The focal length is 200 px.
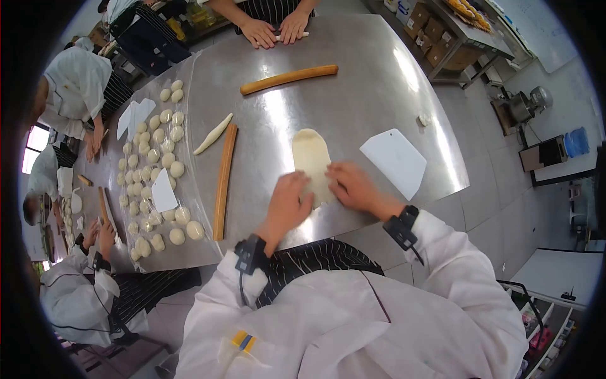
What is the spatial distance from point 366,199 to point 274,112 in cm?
34.0

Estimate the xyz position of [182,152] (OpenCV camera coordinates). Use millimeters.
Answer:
(-394, -111, 470)

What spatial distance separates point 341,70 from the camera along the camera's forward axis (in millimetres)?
512

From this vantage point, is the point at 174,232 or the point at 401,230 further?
the point at 174,232

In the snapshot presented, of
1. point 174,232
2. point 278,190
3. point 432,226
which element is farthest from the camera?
point 174,232

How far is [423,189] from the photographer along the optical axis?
0.483 meters

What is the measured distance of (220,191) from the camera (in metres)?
0.451

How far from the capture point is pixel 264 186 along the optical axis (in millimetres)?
467

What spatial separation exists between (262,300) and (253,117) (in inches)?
19.36

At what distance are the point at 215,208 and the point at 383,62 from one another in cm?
68.2

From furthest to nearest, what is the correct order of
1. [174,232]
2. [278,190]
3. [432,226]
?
1. [174,232]
2. [278,190]
3. [432,226]

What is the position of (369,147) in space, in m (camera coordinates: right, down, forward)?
(0.140, -0.108, 0.483)

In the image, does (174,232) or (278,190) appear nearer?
(278,190)

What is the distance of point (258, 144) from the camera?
0.485 metres

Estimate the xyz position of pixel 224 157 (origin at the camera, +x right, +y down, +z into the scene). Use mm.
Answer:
(-236, -84, 460)

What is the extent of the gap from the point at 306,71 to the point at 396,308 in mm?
573

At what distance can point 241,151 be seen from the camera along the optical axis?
48.6cm

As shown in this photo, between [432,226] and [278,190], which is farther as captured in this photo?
[278,190]

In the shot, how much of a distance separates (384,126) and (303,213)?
329mm

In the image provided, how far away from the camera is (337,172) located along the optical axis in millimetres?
411

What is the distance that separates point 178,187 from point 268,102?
35.9 cm

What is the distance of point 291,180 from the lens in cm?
40.0

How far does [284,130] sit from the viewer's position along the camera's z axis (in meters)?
0.493
